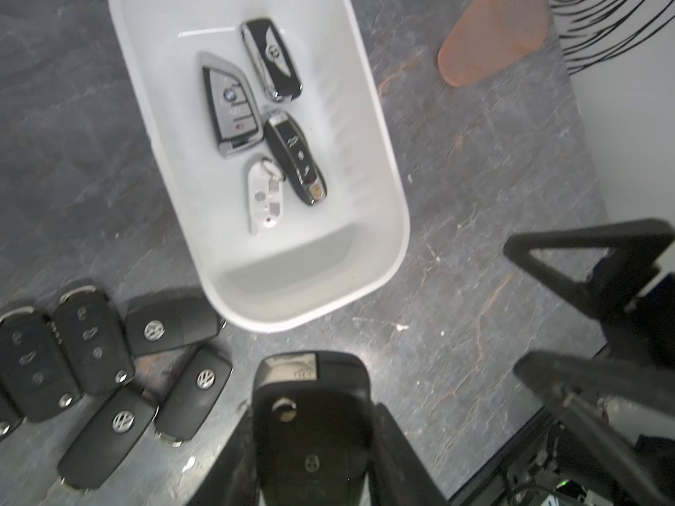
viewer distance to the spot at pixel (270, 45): 236 mm
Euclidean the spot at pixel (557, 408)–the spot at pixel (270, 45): 292 mm
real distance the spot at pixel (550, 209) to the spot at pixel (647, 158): 186 mm
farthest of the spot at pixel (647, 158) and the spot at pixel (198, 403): The spot at pixel (647, 158)
